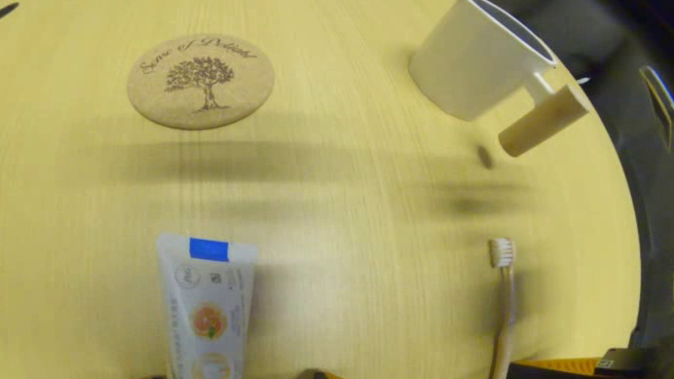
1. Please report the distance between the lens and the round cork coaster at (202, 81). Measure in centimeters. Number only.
17.4
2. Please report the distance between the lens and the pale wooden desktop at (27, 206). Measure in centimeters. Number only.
10.6
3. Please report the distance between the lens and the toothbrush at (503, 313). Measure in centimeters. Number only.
18.6
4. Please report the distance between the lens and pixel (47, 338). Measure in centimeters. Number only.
8.4
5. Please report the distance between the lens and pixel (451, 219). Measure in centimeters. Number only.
19.5
